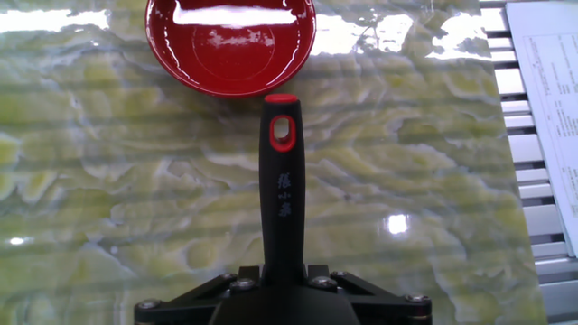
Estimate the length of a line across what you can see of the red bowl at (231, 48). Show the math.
Actual size ~ 14.8 cm
Edge pixels: (152, 48), (310, 48)
Size in pixels = 310 - 152 = 158 px
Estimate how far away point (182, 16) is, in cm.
42.5
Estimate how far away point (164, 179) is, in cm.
40.3
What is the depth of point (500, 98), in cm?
46.6
